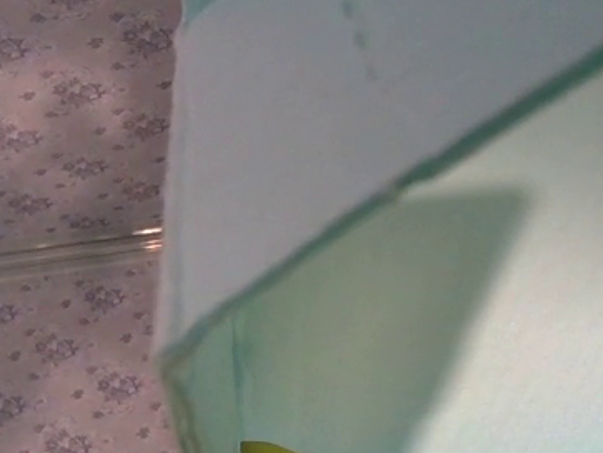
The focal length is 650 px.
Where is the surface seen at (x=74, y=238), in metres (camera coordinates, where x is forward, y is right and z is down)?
(0.796, -0.287, 0.016)

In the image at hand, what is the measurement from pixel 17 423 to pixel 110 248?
0.788ft

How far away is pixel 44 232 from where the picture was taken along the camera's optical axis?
76.5cm

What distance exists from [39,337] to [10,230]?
132mm

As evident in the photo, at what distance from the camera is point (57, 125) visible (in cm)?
62.6

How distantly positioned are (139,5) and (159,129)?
16.2cm

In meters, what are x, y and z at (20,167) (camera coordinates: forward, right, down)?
(0.658, -0.296, -0.063)

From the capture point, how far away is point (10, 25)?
0.516 meters

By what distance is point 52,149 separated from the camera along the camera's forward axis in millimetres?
652

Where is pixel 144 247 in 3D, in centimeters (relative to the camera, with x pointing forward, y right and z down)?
(82.5, -20.4, 2.7)

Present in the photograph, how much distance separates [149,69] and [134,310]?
1.033ft

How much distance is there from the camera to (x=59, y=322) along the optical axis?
74.9 cm

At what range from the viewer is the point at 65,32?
1.765ft

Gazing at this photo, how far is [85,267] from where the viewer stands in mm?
798

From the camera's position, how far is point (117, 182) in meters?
0.728

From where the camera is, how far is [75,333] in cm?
74.6
